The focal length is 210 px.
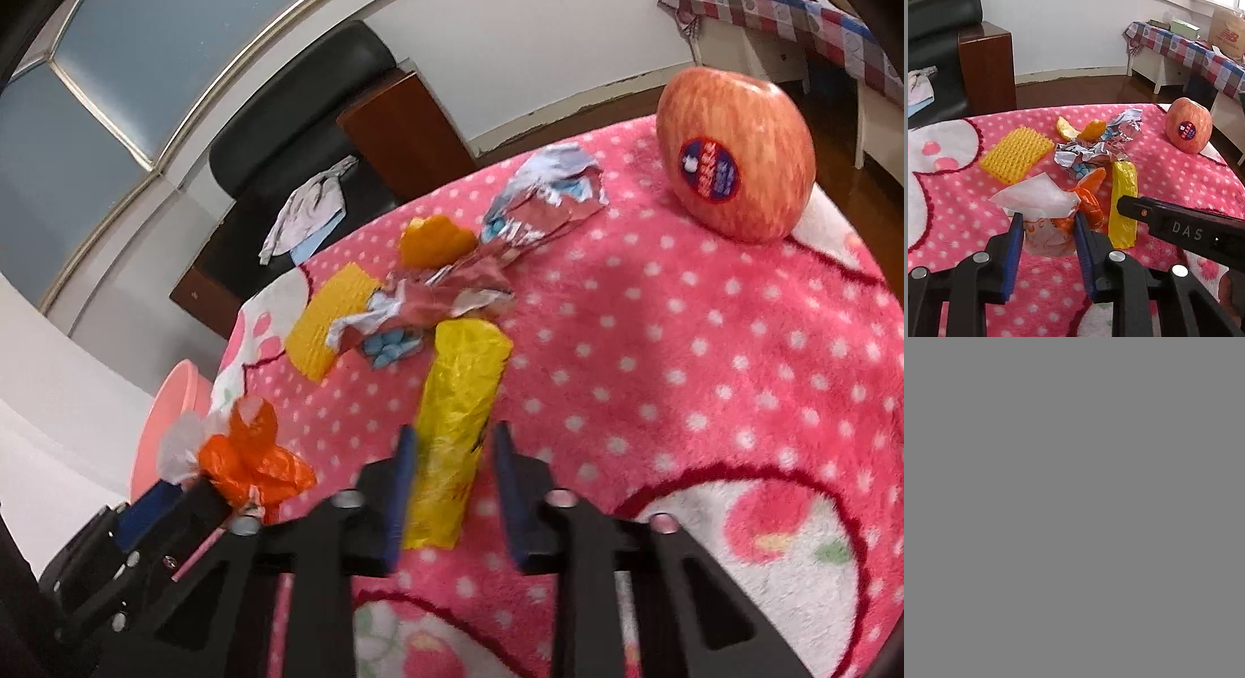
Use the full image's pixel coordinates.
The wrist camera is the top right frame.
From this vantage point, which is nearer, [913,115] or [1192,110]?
[1192,110]

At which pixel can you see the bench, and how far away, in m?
(956, 194), 0.204 m

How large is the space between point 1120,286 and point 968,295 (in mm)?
53

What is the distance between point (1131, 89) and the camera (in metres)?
1.608

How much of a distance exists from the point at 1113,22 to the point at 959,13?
46.08 inches

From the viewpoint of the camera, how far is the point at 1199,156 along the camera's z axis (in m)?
0.290

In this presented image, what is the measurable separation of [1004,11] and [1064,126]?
4.175 ft

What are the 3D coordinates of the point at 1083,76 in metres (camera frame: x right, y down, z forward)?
(0.078, -0.777, 1.664)

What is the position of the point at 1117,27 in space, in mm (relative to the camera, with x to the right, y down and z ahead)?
(378, -1155, 1438)

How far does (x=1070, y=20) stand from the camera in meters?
1.253

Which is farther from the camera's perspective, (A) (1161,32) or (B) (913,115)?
(A) (1161,32)

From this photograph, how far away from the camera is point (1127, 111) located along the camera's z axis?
28.5 cm

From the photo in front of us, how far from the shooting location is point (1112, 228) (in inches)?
7.33

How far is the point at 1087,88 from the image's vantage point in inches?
59.67

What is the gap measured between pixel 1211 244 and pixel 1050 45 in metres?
1.586

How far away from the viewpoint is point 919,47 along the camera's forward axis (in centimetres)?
72.6

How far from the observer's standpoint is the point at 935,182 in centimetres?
20.9

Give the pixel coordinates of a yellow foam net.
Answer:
(1017,154)

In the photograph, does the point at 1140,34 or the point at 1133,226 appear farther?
the point at 1140,34
